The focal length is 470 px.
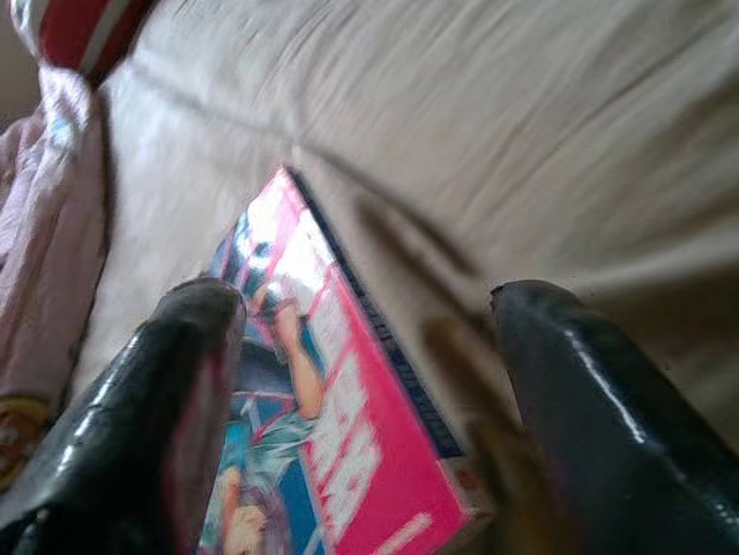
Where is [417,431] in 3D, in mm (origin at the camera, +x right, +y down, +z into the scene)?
(17, 50, 148)

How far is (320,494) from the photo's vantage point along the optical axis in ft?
0.549

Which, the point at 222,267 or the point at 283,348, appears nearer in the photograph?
the point at 283,348

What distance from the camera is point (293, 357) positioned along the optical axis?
0.208 meters

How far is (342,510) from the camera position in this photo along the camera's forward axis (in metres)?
0.158

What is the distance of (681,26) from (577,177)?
5.7 centimetres

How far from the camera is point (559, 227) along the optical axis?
14.8 cm

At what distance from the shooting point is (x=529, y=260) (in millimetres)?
151

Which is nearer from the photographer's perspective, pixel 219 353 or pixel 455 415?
pixel 219 353

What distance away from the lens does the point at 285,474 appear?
0.604 ft

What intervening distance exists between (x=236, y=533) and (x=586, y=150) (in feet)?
0.656

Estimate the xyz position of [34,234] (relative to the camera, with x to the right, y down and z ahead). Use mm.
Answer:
(-343, -44, 475)

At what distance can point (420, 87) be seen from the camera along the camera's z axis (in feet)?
0.778

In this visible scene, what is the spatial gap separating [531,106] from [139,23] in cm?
95.5

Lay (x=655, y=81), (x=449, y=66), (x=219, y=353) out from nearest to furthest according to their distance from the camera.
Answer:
(x=219, y=353), (x=655, y=81), (x=449, y=66)

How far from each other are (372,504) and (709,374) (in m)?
0.105

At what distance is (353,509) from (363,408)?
33 mm

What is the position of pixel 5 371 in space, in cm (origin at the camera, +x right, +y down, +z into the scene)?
(-29.9, 7.9, 38.2)

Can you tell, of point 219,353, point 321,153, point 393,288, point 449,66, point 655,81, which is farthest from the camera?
point 321,153

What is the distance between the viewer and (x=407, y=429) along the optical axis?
151mm

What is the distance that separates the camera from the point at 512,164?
172 millimetres

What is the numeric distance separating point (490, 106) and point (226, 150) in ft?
0.874

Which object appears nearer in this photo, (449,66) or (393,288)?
(393,288)
